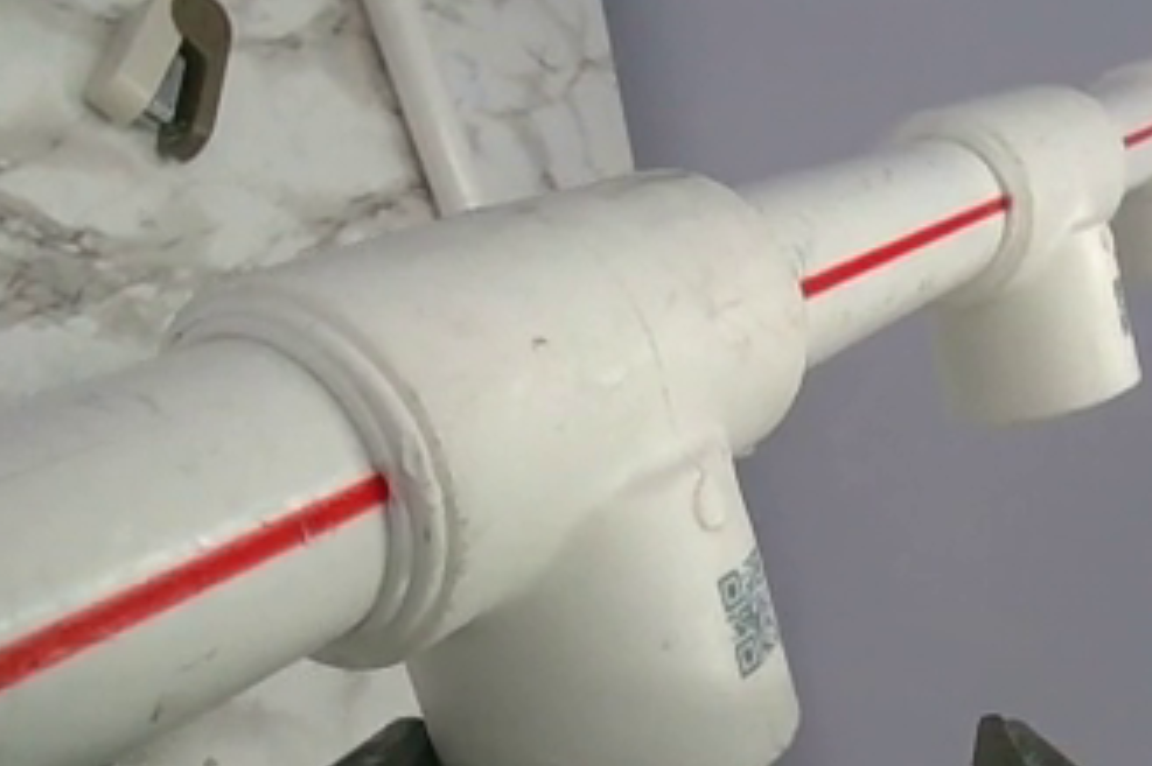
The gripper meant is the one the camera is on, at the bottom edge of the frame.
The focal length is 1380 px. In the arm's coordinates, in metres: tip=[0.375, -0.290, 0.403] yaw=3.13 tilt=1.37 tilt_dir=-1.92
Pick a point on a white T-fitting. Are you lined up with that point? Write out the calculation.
White T-fitting: at (1031, 344)
Going straight down, the gripper lands at: (712, 747)
Gap right in the picture ≈ 0.085 m
Gap up in the picture ≈ 0.083 m
Picture right, in the arm's axes = (cos(yaw), sin(yaw)) = (cos(3.13), sin(3.13)) = (-1.000, 0.012)
Picture up, in the arm's axes = (-sin(yaw), cos(yaw)) = (-0.012, -1.000)
Move = gap right × picture right + gap up × picture up = 0.085 × (-1.000, 0.012) + 0.083 × (-0.012, -1.000) = (-0.086, -0.082) m
Target = tip + move = (0.375, -0.290) + (-0.086, -0.082) = (0.289, -0.372) m
Distance to move = √((-0.086)² + (-0.082)²) = 0.119 m
Lined up (within 0.02 m)? 0.119 ≥ 0.02, so no
